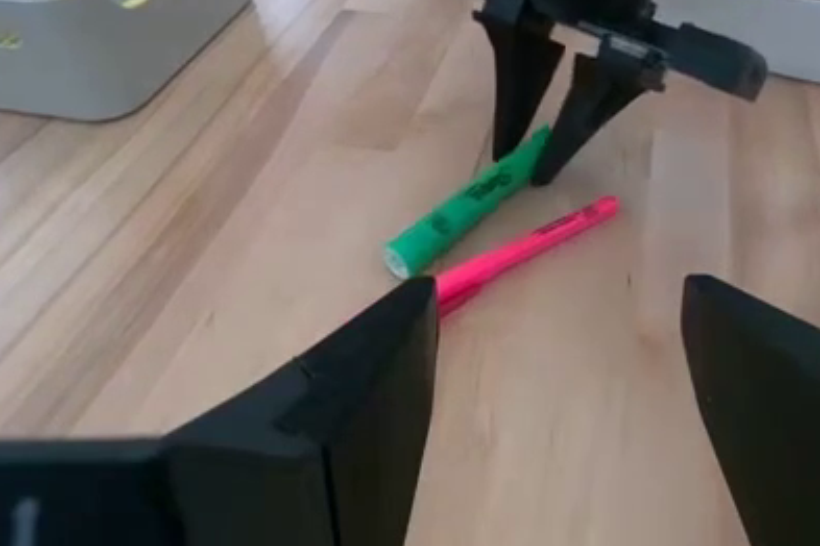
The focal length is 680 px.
Depth-wise, along the approach, the green marker @ [412, 251] lies in front of the fingers by 17.7 centimeters.
Straight-line range from the fingertips to the pink marker @ [464, 280]: 18.9 centimeters.
Laterally, the green marker @ [412, 251] lies away from the gripper tips by 5.2 centimeters left.
